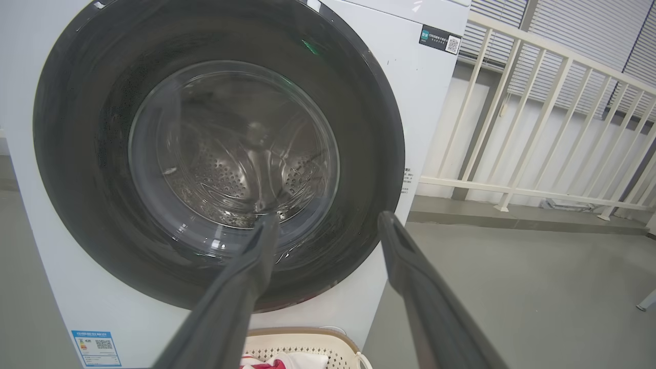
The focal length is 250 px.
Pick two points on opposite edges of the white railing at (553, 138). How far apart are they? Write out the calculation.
Physical size ≈ 90.7 cm
Edge pixels: (536, 197), (578, 54)
Apparent size = √((578 − 536)² + (197 − 54)²) = 149 px
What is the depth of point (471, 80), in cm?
132.7
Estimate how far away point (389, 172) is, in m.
0.38
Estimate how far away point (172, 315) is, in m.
0.45
